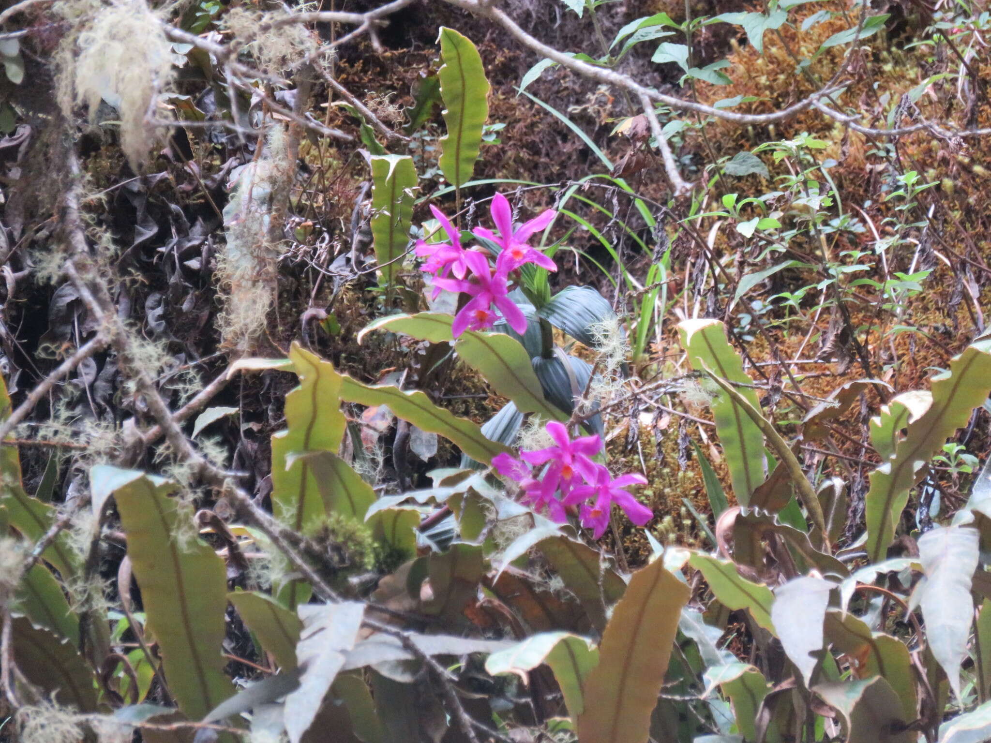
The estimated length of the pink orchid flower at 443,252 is fifty-three millimetres.
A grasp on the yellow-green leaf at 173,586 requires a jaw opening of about forty-four millimetres.
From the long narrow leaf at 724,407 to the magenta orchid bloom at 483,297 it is one hundred sixty-three millimetres.
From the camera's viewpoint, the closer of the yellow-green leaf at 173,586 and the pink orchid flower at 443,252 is the yellow-green leaf.
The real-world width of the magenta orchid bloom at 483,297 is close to fifty-nine millimetres.
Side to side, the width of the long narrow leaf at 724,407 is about twenty-seven millimetres.
